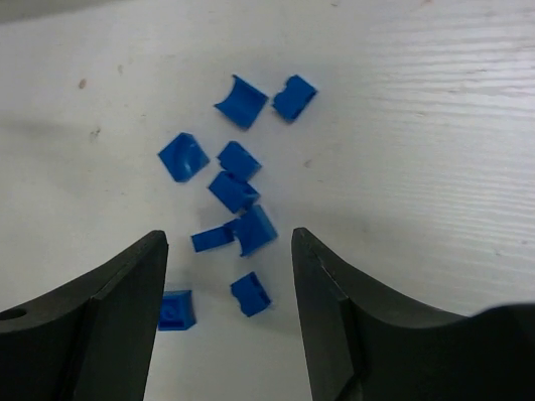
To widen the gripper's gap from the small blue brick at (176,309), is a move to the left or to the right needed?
right
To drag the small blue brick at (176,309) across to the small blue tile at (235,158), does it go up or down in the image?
up
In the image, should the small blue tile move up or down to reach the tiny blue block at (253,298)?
down
